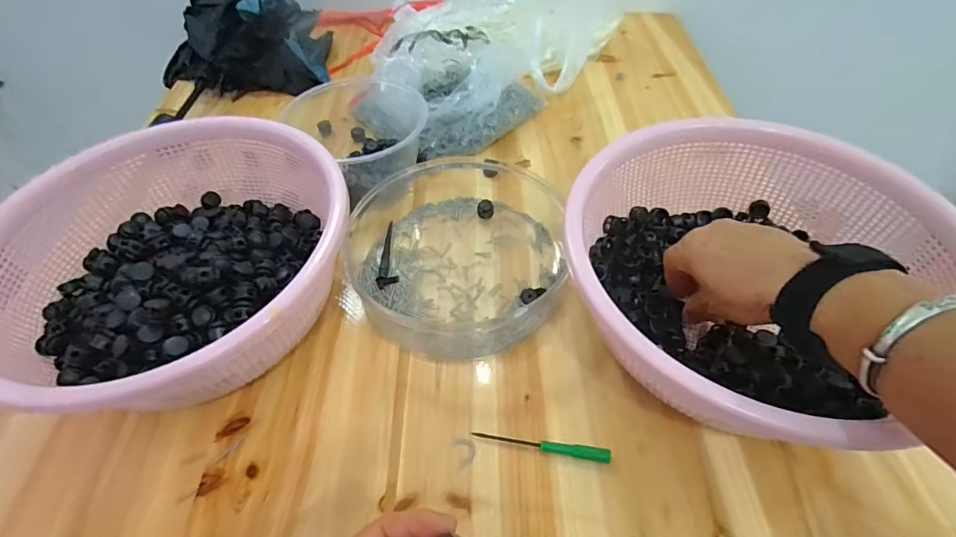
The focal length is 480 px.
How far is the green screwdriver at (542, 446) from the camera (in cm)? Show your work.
Edges: (470, 433), (611, 457)
Physical size across the view: about 10.2 cm
Apparent size = sqrt((611 - 470)^2 + (457 - 433)^2) = 143 px
Distance from the camera = focal length * physical size / apparent size = 480 * 10.2 / 143 = 34.2 cm
